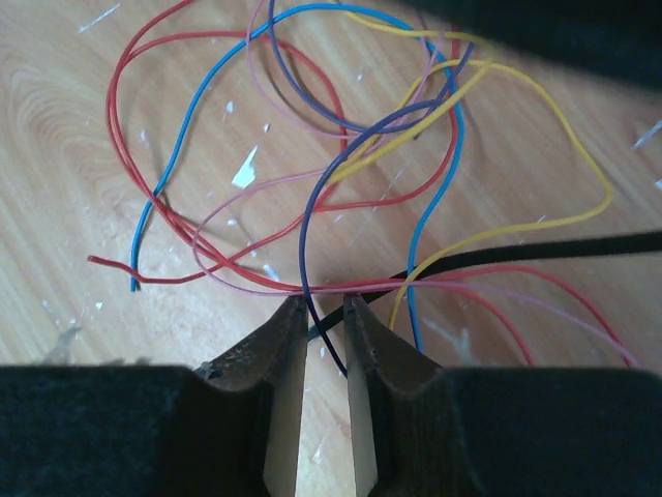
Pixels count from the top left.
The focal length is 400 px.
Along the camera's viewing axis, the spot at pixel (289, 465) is 10.1 cm out.
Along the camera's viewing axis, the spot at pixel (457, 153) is 15.5 cm out.
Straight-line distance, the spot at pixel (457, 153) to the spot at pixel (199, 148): 10.5 cm.
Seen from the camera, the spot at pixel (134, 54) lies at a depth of 17.0 cm.
